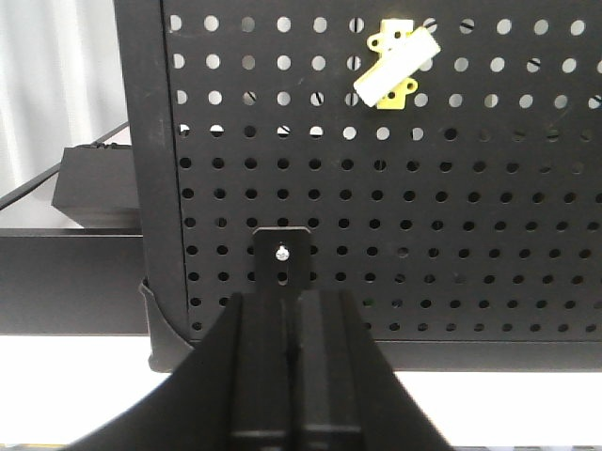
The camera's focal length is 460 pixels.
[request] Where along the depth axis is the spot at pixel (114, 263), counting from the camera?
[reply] That's 279mm.
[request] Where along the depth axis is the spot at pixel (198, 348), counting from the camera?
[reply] That's 85mm.
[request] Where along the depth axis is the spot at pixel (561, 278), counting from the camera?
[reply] That's 248mm.
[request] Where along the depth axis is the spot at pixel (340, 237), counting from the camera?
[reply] That's 239mm.
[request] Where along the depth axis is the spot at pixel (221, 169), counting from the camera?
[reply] That's 225mm.
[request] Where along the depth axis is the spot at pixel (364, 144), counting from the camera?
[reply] That's 220mm.
